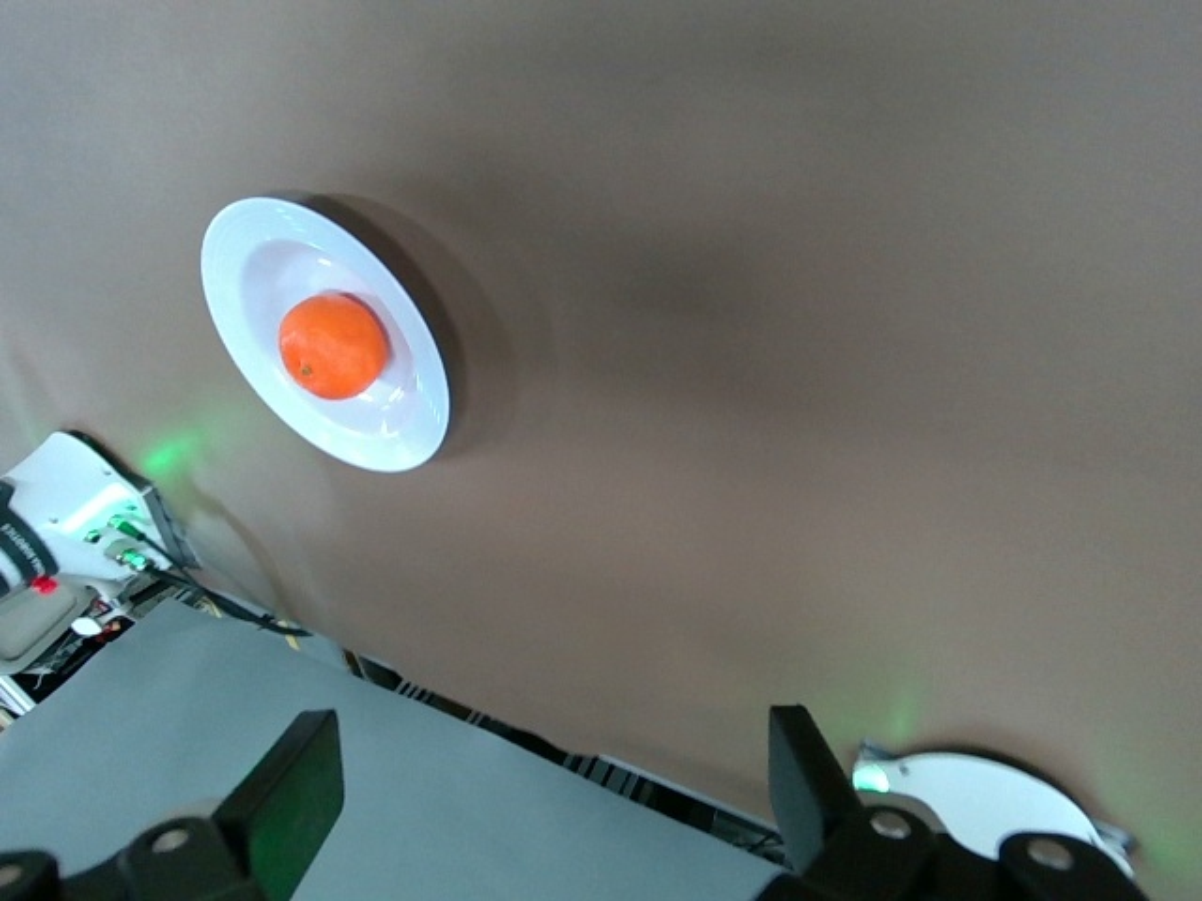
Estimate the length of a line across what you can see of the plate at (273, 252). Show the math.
Physical size ≈ 21.6 cm
Edges: (212, 221), (437, 446)
Size in pixels = sqrt((437 - 212)^2 + (446 - 221)^2) = 318 px
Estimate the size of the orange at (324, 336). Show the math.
Physical size ≈ 7.2 cm
Edges: (298, 303), (366, 388)
Size in pixels = sqrt((366 - 298)^2 + (388 - 303)^2) = 109 px
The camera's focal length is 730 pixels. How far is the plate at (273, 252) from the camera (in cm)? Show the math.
Depth = focal length * physical size / size in pixels = 730 * 21.6 / 318 = 49.6 cm
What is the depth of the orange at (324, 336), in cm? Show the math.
Depth = focal length * physical size / size in pixels = 730 * 7.2 / 109 = 48.2 cm
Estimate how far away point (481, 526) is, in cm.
63.1
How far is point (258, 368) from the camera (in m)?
0.598
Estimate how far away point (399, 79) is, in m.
0.407
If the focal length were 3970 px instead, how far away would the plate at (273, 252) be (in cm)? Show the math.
Depth = focal length * physical size / size in pixels = 3970 * 21.6 / 318 = 269.7 cm
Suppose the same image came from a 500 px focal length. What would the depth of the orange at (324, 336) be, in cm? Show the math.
Depth = focal length * physical size / size in pixels = 500 * 7.2 / 109 = 33.0 cm
